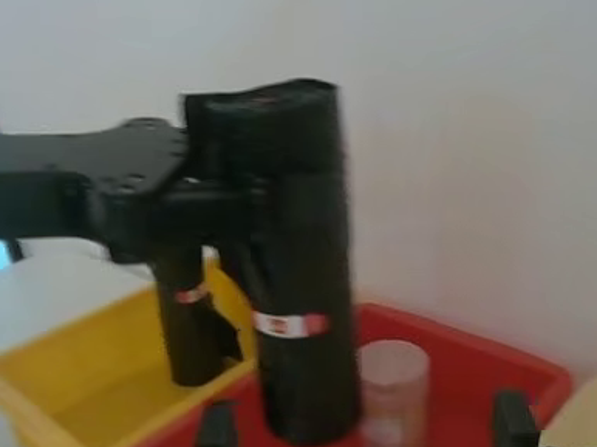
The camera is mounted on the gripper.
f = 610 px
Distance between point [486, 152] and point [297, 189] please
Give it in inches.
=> 9.1 inches
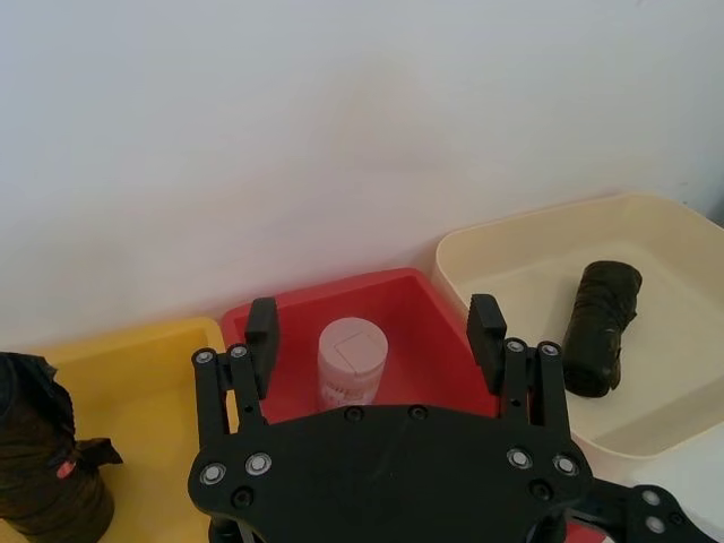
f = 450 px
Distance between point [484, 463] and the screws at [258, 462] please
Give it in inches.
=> 2.1 inches
